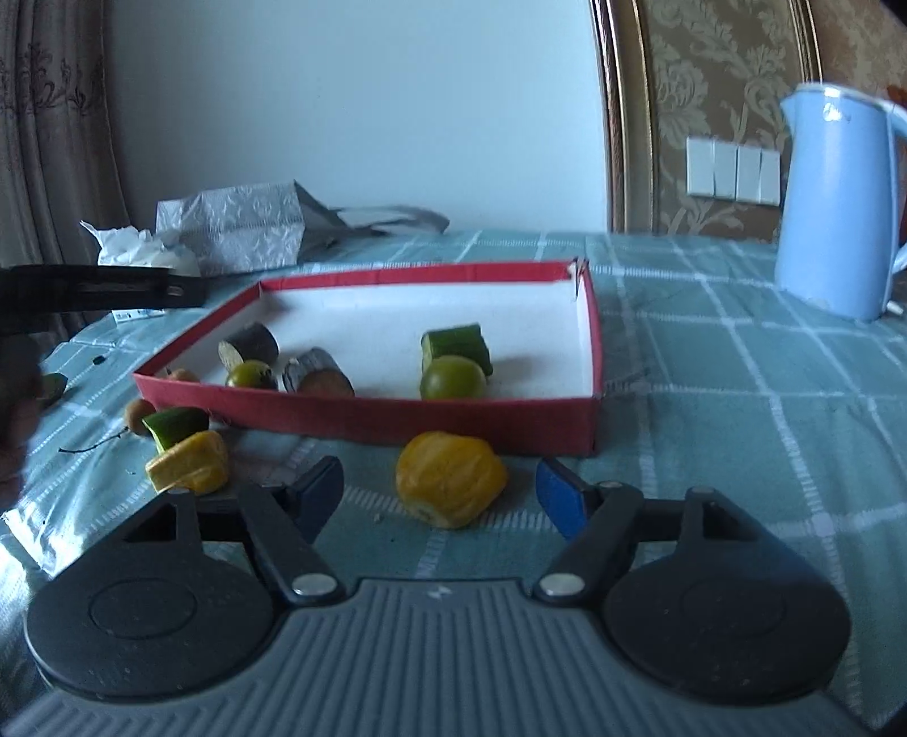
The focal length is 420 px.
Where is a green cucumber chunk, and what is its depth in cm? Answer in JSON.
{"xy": [457, 346], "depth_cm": 23.4}
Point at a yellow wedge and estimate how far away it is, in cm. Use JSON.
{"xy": [190, 471], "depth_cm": 18.5}
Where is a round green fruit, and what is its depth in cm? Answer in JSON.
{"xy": [454, 377], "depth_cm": 20.9}
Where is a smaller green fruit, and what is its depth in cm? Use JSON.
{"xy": [250, 375], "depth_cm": 23.3}
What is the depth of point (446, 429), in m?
0.192
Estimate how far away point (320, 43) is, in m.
0.627
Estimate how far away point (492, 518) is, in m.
0.166
